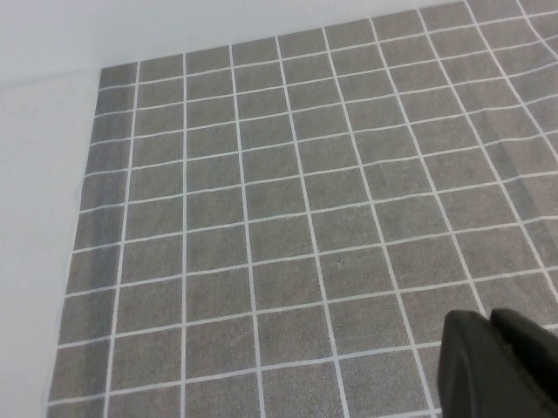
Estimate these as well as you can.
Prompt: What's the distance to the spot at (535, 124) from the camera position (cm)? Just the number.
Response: 45.6

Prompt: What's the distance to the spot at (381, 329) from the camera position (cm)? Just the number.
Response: 35.3

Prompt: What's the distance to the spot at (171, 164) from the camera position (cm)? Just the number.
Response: 48.3

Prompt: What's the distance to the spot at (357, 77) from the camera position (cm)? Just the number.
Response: 52.9

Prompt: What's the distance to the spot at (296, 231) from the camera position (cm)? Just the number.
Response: 41.6

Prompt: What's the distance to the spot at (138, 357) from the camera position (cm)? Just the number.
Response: 36.4

